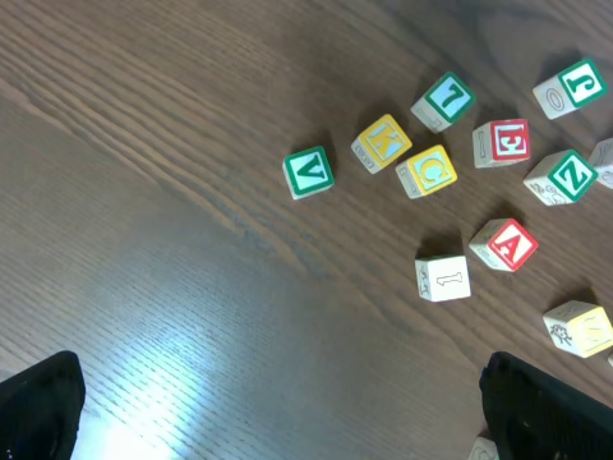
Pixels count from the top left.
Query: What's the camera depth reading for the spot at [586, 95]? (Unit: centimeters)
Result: That's 32.3 centimeters.
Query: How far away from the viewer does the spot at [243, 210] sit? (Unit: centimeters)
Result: About 32.9 centimeters.
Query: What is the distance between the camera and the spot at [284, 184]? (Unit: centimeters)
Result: The depth is 33.2 centimeters.
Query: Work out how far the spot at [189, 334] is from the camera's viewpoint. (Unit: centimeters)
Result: About 32.3 centimeters.
